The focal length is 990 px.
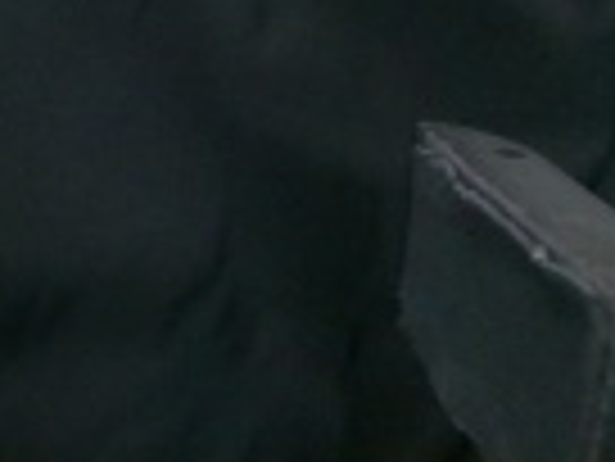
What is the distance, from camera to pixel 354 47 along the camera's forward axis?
19.1 centimetres

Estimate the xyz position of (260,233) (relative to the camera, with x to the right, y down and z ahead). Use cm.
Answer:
(-0.9, 0.0, 17.2)

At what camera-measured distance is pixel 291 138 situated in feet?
0.591

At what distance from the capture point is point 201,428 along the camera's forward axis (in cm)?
15.1

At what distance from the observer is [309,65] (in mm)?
187

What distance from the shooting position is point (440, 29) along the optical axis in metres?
0.195

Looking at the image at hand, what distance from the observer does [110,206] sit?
16.7 centimetres

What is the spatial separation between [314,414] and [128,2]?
3.31 inches

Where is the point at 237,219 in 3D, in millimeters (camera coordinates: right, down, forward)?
(-12, -2, 172)

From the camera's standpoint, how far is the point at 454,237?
3.72 inches

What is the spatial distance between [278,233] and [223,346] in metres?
0.023

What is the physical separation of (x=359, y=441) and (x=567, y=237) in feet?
0.254

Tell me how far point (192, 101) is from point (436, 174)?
0.294 ft

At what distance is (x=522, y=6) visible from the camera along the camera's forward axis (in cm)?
19.9

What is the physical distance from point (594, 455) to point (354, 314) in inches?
3.66

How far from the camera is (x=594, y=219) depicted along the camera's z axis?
8.9cm

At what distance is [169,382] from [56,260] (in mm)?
28

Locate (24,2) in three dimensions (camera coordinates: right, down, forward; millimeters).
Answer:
(-53, -44, 180)
